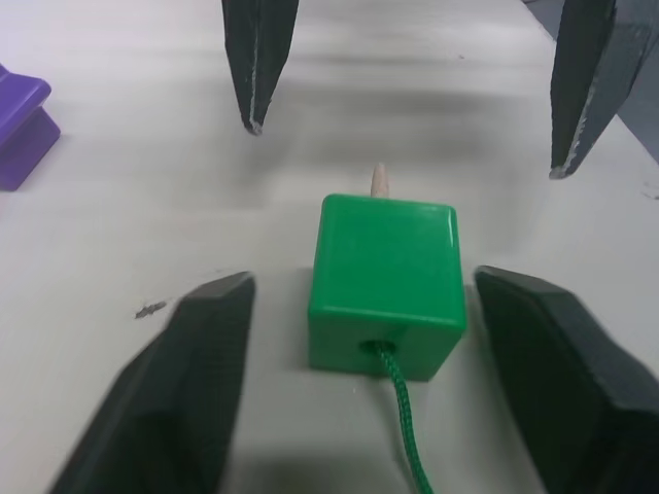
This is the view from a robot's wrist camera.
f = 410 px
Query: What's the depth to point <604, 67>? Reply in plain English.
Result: The camera is separated from point <604, 67> by 8.2 centimetres.
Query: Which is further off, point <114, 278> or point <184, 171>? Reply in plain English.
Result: Looking at point <114, 278> and point <184, 171>, the one further back is point <184, 171>.
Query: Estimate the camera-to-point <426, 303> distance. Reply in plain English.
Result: The distance between the lens and point <426, 303> is 7.4 centimetres.
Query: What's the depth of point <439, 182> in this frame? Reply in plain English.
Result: In camera coordinates, point <439, 182> has a depth of 12.8 centimetres.
